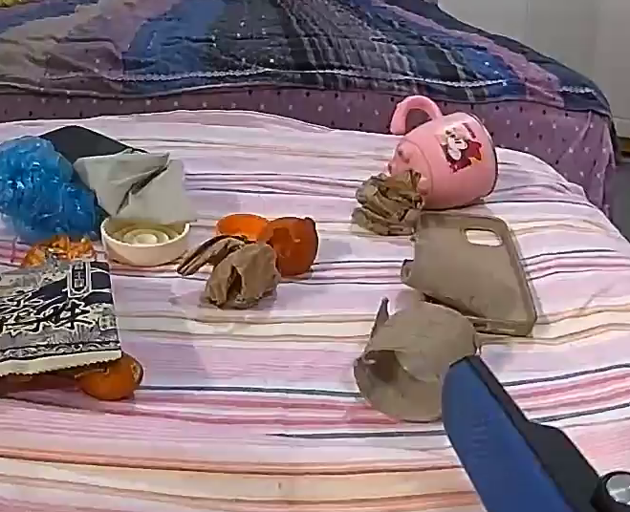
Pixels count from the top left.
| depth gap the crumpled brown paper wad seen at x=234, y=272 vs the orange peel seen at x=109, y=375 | 3.2 inches |
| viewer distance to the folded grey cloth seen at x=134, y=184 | 16.1 inches |
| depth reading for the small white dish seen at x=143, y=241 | 15.4 inches |
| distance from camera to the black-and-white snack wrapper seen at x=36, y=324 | 10.1 inches |
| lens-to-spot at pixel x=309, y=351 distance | 12.5 inches |
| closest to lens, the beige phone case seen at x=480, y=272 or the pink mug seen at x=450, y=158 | the beige phone case |
